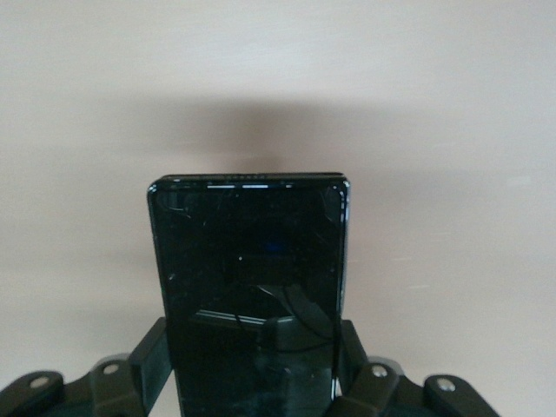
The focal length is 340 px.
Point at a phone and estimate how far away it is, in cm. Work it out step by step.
Pixel: (249, 247)
Edges: (162, 294), (342, 294)
Size in pixels = 342 - 162 = 180 px
Physical size ≈ 7.1 cm
Depth = focal length × physical size / size in pixels = 340 × 7.1 / 180 = 13.4 cm
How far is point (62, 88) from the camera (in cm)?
19.6
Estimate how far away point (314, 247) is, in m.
0.124
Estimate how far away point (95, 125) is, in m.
0.204
